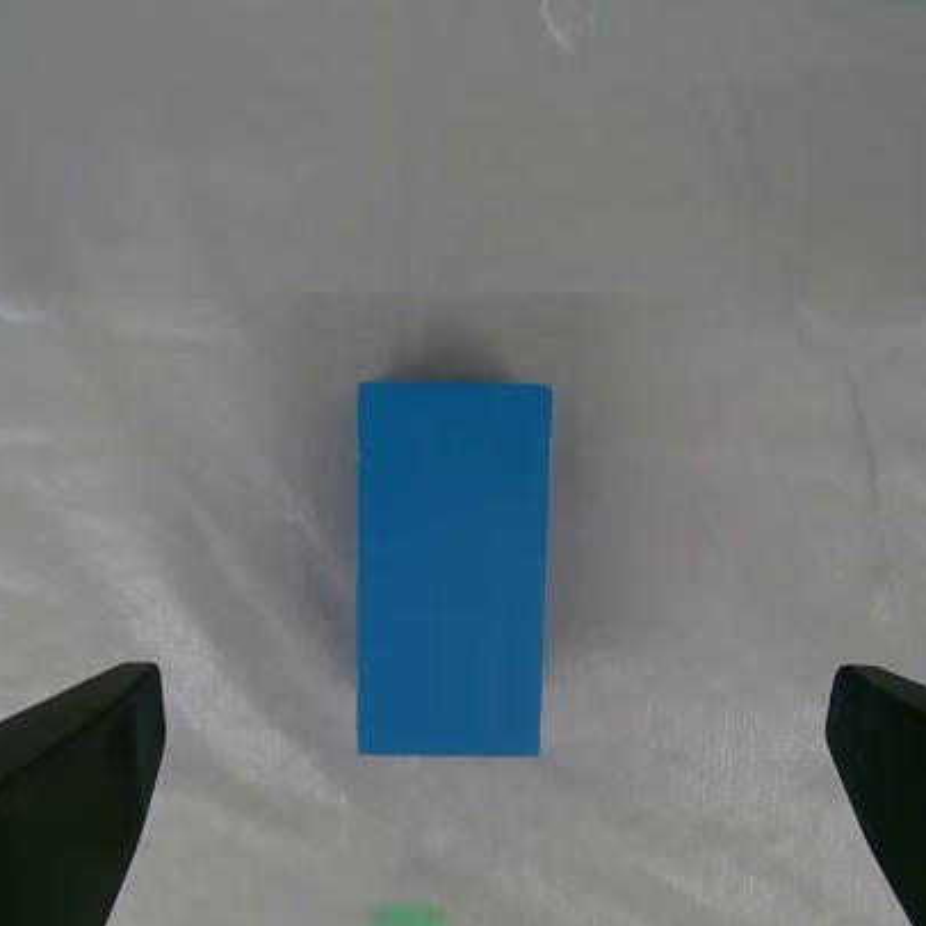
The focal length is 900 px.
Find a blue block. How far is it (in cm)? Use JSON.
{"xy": [455, 455], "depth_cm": 18.3}
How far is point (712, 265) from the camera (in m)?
0.208
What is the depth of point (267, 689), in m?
0.223
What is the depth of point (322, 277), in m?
0.210
